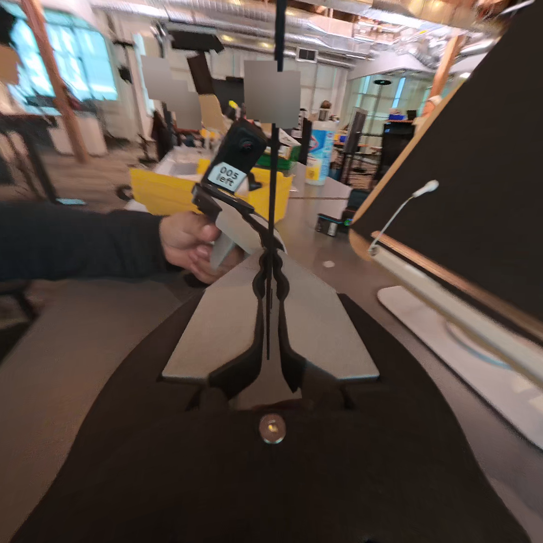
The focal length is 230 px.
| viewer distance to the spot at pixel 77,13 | 421 cm |
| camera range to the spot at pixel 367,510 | 4 cm |
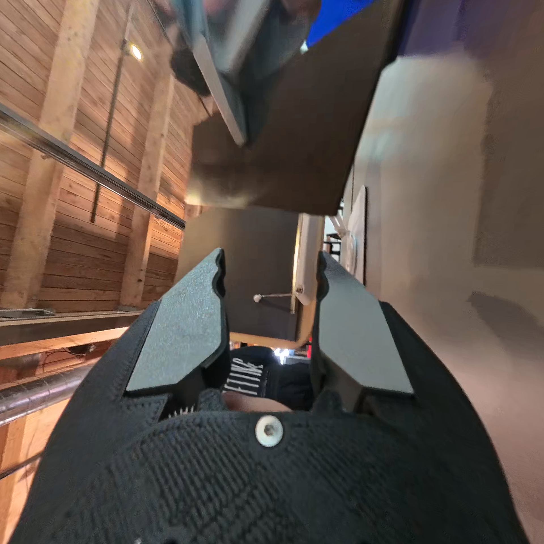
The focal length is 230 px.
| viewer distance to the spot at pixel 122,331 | 220 cm |
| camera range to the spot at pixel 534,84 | 9 cm |
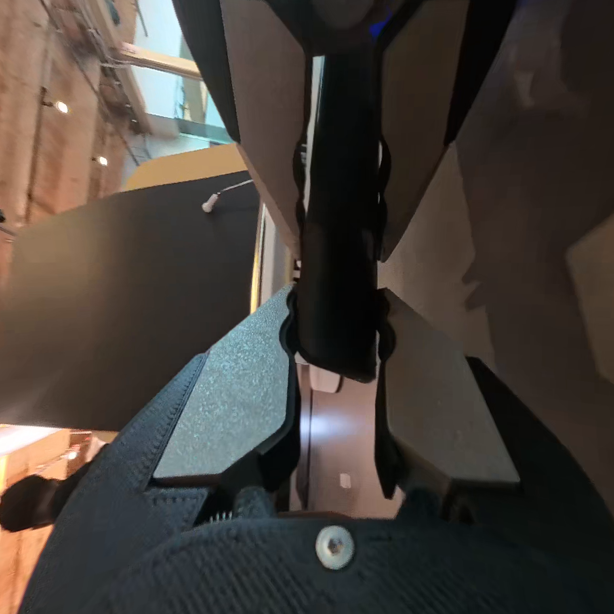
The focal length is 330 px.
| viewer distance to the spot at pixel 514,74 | 14 cm |
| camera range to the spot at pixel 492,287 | 14 cm |
